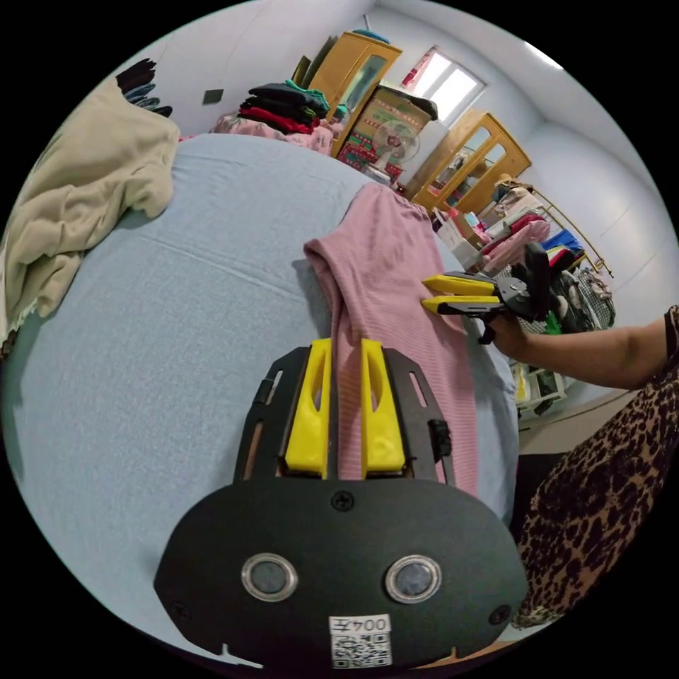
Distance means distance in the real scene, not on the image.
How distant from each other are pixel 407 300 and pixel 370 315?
0.097 meters

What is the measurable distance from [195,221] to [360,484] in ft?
1.147

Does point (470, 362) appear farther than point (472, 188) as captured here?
No

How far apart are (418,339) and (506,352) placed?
0.235 m

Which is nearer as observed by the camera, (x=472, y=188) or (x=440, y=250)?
(x=440, y=250)

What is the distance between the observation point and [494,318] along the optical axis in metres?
0.296

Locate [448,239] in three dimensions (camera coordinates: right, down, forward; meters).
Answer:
(1.291, -1.284, 2.027)

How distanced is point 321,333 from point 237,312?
9.6 cm

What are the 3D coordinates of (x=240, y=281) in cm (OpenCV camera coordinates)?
(-11.8, -7.5, 20.9)

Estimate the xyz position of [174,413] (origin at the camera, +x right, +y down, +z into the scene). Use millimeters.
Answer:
(-147, 60, 133)

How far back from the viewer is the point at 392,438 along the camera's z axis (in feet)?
0.229

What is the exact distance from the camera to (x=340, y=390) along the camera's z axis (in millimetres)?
199

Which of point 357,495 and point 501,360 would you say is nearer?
point 357,495

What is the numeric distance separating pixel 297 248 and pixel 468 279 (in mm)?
316

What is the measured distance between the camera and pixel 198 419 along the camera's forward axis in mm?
142

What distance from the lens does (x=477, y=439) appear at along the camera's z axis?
27.0 cm

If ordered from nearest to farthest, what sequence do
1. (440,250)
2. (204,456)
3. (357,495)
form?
1. (357,495)
2. (204,456)
3. (440,250)

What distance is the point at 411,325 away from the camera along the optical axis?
286mm

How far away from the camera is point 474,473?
0.229 meters

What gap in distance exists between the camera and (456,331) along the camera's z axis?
0.338 meters

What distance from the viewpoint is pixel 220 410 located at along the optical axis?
15.3cm

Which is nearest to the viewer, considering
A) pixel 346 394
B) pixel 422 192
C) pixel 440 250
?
pixel 346 394

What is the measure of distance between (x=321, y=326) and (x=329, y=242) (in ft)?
0.398
